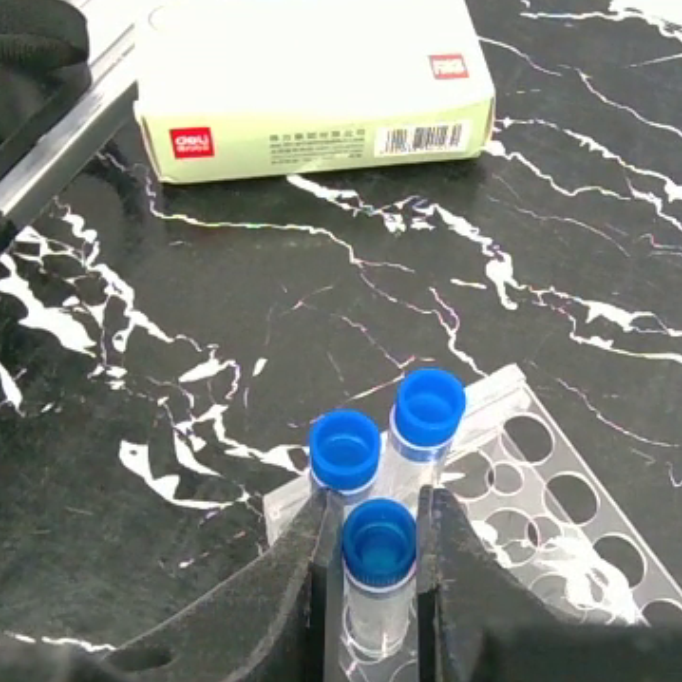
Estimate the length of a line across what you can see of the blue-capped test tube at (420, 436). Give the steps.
Real size ≈ 1.1 cm
Edges: (390, 427), (448, 446)
Size in pixels = √((448 − 390)² + (446 − 427)²) = 61 px
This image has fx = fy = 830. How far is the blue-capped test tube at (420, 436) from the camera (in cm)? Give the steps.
Distance from the camera = focal length × real size ÷ size in pixels = 830 × 1.1 ÷ 61 = 15.0 cm
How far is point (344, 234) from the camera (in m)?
0.28
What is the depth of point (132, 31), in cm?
31.4
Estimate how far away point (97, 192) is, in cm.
27.3
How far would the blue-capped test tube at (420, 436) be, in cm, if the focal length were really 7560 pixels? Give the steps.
Distance from the camera = focal length × real size ÷ size in pixels = 7560 × 1.1 ÷ 61 = 136.3 cm
